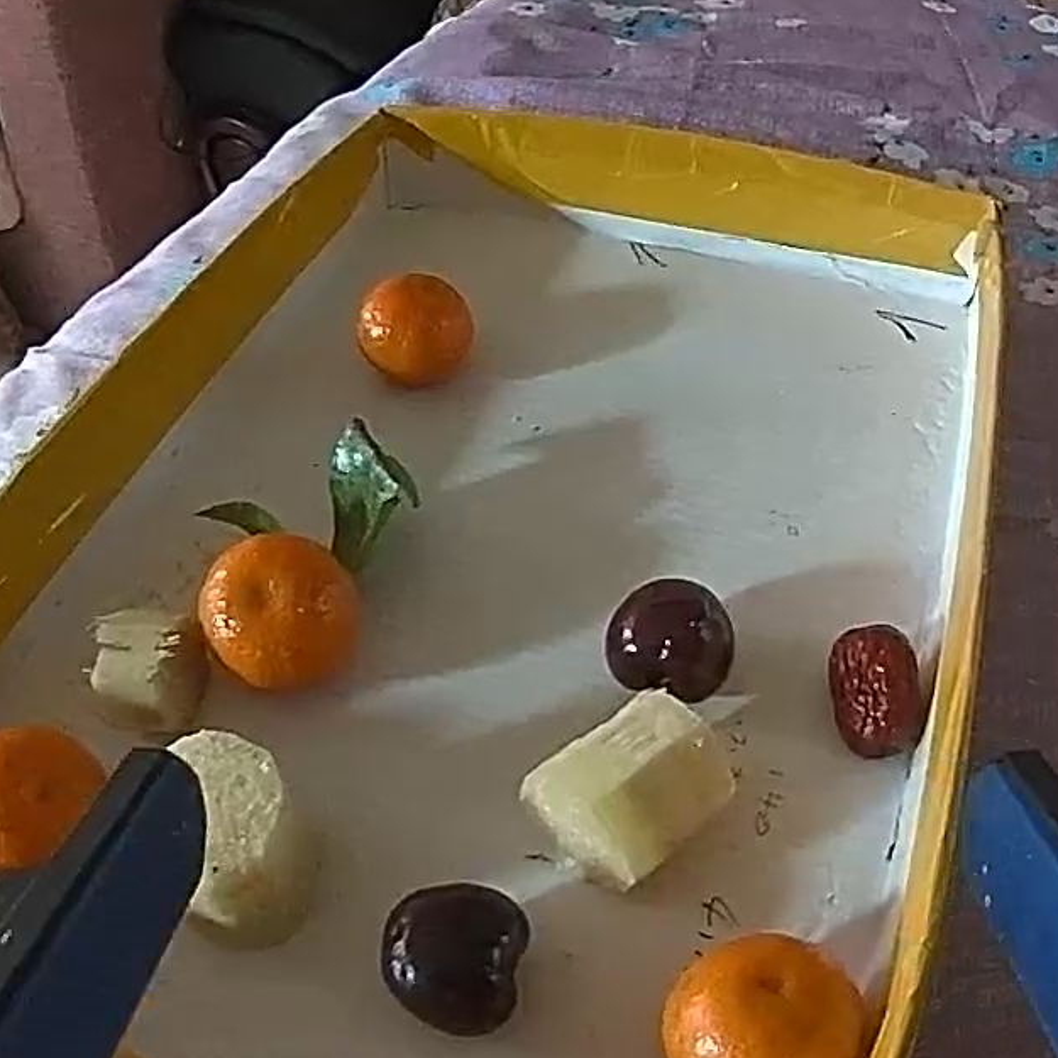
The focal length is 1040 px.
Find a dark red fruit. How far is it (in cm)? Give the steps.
Position in the image: (672, 633)
Edge pixels: (607, 623), (733, 651)
Apparent size = √((733 - 607)² + (651 - 623)²) = 129 px
True size ≈ 2.9 cm
Depth = focal length × true size / apparent size = 1040 × 2.9 / 129 = 23.4 cm
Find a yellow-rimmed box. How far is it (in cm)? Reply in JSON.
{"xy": [728, 374], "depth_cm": 31.3}
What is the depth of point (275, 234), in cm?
32.5
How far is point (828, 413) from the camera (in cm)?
30.1
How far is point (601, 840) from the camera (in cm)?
18.8
